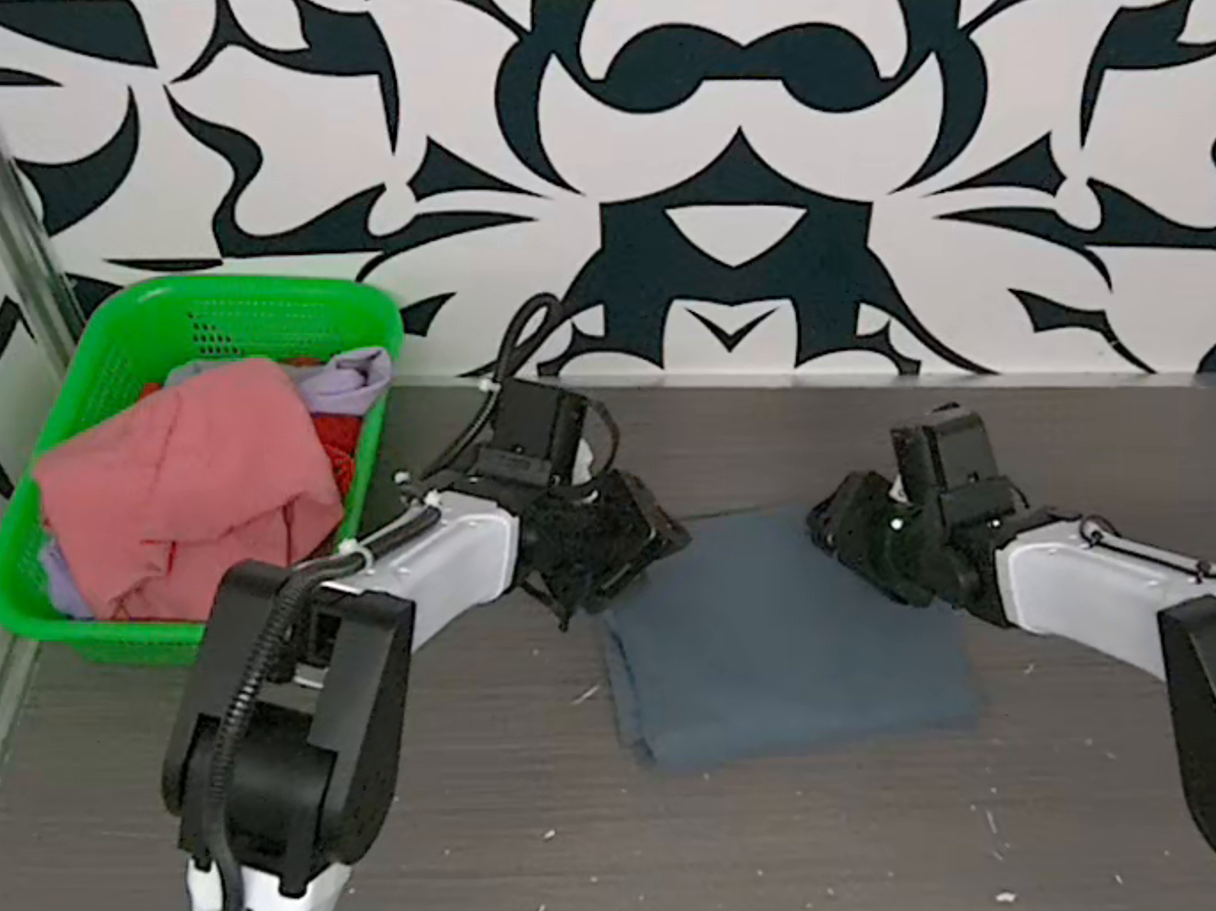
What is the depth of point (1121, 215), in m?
1.148
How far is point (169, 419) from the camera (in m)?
1.019
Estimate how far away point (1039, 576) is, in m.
0.779
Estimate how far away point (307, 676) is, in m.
0.616
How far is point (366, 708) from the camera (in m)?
0.615
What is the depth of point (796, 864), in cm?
94.1
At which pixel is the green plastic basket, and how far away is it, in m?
(146, 328), 1.177 m
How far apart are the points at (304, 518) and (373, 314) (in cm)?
26.9
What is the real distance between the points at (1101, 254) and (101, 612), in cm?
86.8
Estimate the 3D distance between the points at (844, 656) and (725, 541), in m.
0.130
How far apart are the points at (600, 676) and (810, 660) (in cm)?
16.2
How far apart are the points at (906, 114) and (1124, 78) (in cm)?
17.0
